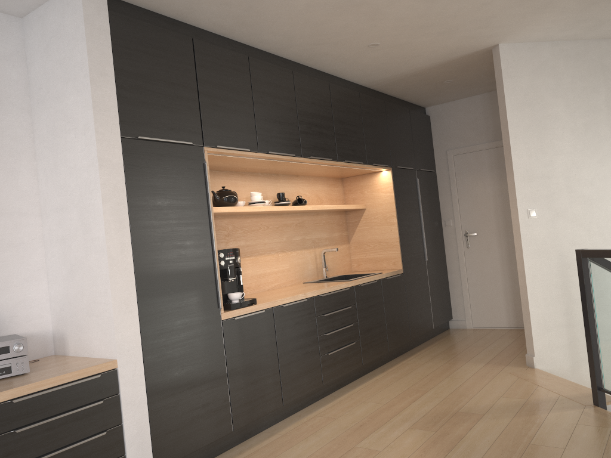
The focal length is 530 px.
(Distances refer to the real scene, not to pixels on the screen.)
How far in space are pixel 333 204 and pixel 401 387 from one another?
208 centimetres

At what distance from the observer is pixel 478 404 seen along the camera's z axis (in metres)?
3.63

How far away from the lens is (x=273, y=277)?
4660 millimetres

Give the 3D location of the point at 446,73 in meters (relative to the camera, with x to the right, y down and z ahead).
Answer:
(1.36, -1.50, 5.10)

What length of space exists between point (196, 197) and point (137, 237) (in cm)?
50

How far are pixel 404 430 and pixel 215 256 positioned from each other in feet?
5.28

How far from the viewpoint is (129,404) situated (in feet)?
8.87

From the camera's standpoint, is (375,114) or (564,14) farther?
(375,114)

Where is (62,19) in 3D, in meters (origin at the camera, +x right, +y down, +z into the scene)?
(-1.29, -1.12, 2.82)

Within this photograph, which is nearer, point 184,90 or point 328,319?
point 184,90

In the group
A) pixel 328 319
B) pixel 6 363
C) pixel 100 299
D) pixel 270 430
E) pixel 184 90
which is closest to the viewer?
pixel 6 363

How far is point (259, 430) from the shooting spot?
139 inches

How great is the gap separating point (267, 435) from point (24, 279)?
1781mm

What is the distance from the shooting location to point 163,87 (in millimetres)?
3093

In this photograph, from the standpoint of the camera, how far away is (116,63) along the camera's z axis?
2.85 metres

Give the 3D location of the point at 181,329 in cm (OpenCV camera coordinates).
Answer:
(-71, 57, 302)

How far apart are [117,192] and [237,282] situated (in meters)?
1.16

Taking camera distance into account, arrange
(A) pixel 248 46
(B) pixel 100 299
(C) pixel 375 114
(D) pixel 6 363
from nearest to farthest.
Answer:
(D) pixel 6 363 → (B) pixel 100 299 → (A) pixel 248 46 → (C) pixel 375 114

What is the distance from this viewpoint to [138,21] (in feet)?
9.83

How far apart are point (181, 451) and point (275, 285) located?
193 cm

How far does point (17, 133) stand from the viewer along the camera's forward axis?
2.98 metres

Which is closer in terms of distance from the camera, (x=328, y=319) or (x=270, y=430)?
(x=270, y=430)

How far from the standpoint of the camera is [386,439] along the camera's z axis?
319cm
